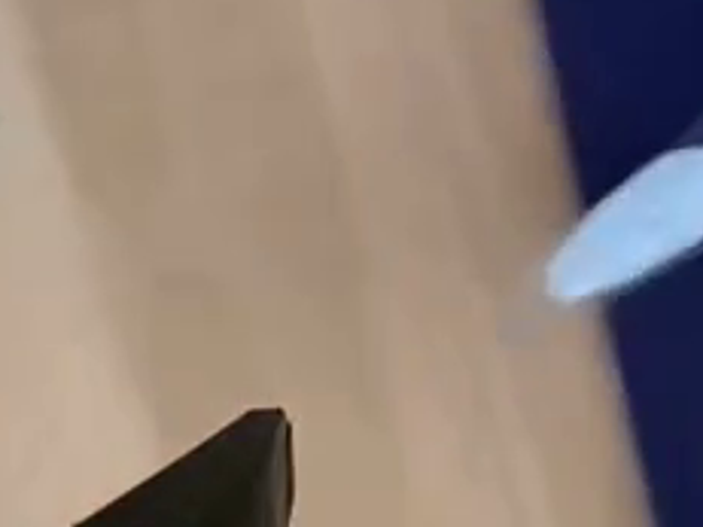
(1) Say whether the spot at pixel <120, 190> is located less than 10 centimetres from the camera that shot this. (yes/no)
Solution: No
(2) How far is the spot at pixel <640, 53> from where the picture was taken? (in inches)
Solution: 6.0 inches
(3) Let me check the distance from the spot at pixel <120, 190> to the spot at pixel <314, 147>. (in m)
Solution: 0.035 metres
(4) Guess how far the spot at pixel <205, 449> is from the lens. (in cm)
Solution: 9.5 centimetres
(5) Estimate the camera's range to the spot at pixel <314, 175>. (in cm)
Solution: 16.8 centimetres
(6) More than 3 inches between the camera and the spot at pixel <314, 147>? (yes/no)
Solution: Yes
